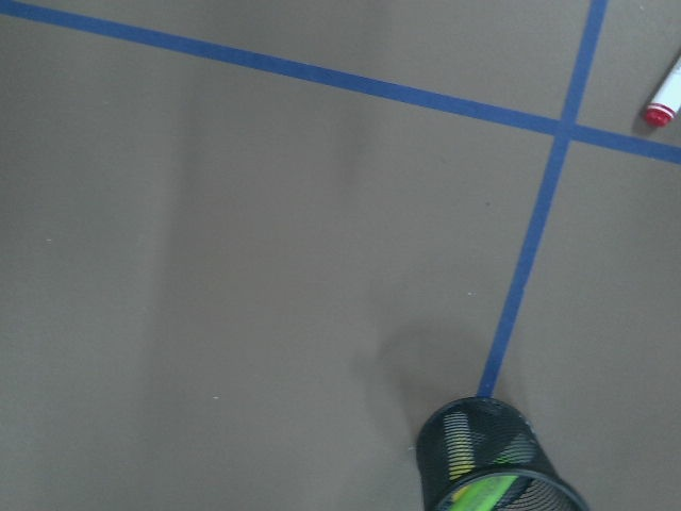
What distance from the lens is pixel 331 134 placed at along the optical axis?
317mm

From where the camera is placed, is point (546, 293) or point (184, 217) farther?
point (184, 217)

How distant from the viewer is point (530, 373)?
32.0cm

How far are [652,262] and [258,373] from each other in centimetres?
26.4

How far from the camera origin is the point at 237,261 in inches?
13.23

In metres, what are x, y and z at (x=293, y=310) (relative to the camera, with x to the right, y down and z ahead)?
(-0.032, 0.036, 0.335)

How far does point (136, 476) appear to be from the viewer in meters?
0.367

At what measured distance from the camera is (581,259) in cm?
30.8

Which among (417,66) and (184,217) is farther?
(184,217)

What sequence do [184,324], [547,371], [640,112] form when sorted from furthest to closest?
[184,324], [547,371], [640,112]

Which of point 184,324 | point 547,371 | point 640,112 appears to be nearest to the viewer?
point 640,112

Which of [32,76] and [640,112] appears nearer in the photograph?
[640,112]

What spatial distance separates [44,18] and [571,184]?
0.363m

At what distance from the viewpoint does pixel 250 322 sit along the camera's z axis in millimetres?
340

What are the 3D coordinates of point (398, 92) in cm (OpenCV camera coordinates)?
(3.6, -10.3, 30.9)

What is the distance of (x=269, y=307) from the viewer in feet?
1.106

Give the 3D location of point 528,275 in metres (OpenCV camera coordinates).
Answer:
(0.119, 0.011, 0.313)

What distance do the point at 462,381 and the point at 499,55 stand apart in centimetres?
20.7

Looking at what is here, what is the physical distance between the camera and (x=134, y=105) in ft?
1.087

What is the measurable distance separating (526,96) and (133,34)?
255 millimetres

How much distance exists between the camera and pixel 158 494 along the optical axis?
0.367 meters

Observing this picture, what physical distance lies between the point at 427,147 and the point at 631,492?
262mm

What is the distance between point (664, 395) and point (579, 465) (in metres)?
0.070
